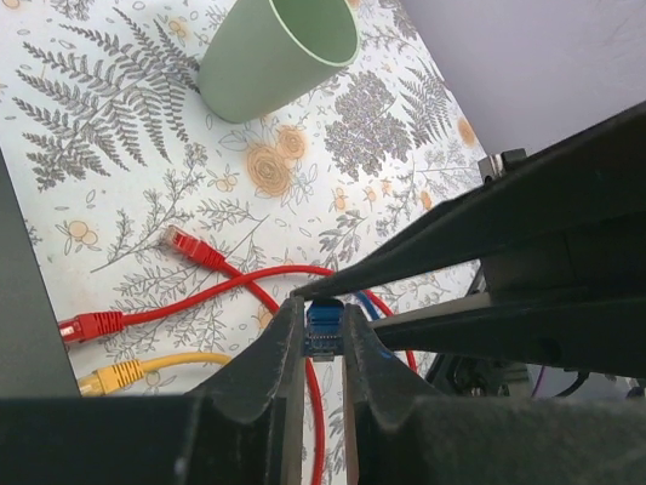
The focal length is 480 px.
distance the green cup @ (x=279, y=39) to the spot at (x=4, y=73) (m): 0.153
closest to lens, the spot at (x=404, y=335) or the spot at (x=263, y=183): spot at (x=404, y=335)
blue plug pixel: (x=324, y=327)
